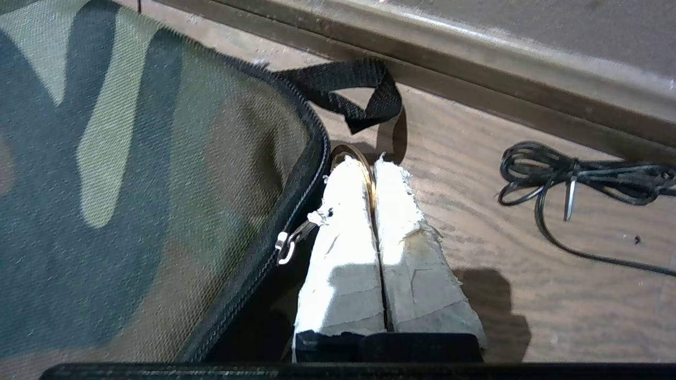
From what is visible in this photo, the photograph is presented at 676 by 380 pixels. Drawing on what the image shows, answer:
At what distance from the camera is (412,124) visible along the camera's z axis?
1.013 feet

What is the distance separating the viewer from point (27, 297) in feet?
0.415

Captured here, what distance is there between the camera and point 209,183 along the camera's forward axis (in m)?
0.129

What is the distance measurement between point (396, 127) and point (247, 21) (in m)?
0.187

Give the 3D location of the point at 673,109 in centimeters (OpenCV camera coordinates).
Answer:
(21.4, -5.3, 21.3)

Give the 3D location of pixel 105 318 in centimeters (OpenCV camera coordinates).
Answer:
(-8.8, 4.8, 12.4)

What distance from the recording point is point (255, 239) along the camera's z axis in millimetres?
124

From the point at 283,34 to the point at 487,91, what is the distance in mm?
197

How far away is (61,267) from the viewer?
0.421 ft

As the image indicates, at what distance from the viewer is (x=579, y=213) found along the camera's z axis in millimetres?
272

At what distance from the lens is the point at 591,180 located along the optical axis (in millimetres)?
270

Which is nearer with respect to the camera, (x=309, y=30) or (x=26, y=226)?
(x=26, y=226)

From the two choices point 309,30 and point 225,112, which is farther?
point 309,30

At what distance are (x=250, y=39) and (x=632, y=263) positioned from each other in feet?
1.307

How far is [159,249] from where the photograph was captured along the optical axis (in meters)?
0.126

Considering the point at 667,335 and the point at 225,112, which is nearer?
the point at 225,112

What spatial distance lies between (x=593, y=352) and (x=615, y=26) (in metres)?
0.225
